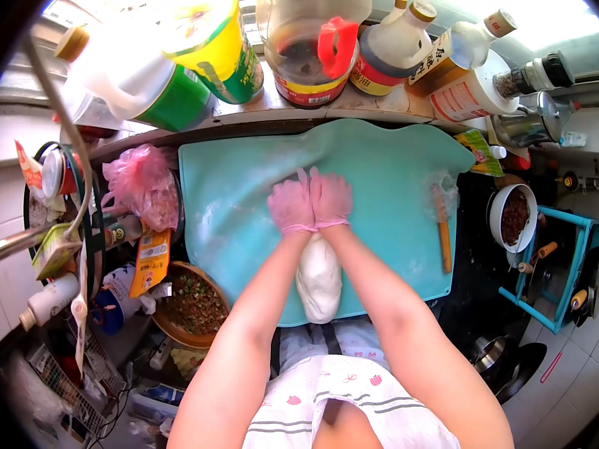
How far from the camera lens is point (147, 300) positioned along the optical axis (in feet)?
1.186

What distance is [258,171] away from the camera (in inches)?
17.70

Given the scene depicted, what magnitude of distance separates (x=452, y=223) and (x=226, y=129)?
59.1 cm

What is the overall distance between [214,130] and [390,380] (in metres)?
0.530

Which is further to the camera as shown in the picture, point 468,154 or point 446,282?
point 446,282

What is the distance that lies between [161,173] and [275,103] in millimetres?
276

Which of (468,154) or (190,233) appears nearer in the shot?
(468,154)

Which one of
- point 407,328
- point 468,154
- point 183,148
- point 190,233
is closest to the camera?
point 407,328

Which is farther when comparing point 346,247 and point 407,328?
point 346,247

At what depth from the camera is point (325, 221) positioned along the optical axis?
443mm

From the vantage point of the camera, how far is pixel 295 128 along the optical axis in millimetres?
437

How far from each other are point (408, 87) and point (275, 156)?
29.7 centimetres

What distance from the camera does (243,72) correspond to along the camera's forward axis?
0.216 meters

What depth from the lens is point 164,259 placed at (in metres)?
0.443

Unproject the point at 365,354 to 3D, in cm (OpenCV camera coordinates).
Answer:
(16.2, 32.9, 49.9)

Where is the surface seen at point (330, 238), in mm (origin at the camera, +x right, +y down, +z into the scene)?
(60, 27, 442)

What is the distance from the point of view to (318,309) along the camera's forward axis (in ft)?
1.641

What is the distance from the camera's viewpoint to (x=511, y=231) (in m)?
0.382

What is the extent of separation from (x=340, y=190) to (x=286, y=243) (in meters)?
0.152

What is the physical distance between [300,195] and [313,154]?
0.085 meters

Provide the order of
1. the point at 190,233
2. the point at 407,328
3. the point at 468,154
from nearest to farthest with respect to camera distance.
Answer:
the point at 407,328
the point at 468,154
the point at 190,233

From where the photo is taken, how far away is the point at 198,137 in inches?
17.25

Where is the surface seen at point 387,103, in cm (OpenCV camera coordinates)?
(14.9, -21.4, 34.2)
